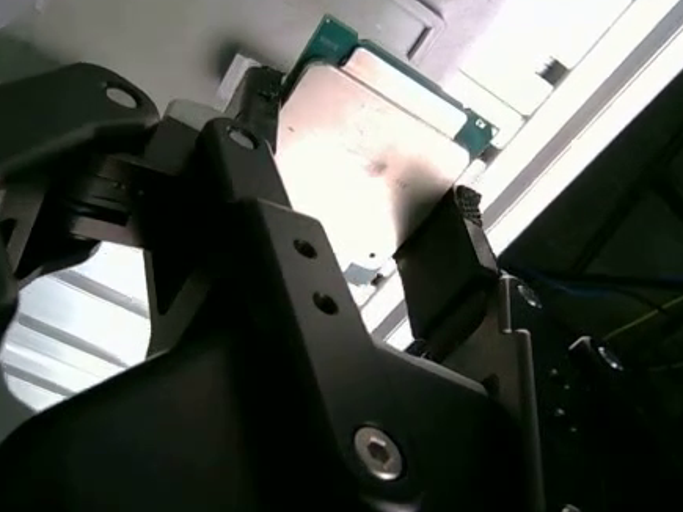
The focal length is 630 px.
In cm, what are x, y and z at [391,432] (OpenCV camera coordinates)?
(0.6, 2.1, 7.2)

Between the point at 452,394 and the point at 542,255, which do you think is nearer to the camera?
the point at 452,394

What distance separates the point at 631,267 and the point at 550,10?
1.181 m

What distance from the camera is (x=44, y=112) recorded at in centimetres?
9.3

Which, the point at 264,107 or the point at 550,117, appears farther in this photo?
the point at 550,117

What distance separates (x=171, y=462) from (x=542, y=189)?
247 mm

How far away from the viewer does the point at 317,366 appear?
0.073 metres

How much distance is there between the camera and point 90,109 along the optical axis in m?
0.100

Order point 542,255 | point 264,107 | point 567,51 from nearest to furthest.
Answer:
point 264,107 < point 567,51 < point 542,255

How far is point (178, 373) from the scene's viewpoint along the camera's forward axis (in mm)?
73

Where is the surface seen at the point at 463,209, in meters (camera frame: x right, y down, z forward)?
(0.029, -0.011, 0.152)

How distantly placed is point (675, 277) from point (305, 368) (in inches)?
56.18

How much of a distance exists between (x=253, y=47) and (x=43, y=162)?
16.2cm

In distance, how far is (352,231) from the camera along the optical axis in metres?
0.157

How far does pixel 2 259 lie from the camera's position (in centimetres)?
6.7

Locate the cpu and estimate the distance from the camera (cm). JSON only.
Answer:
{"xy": [385, 129], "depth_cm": 14.6}

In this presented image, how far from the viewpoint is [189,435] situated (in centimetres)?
6.7

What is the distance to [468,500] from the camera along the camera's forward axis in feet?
0.262
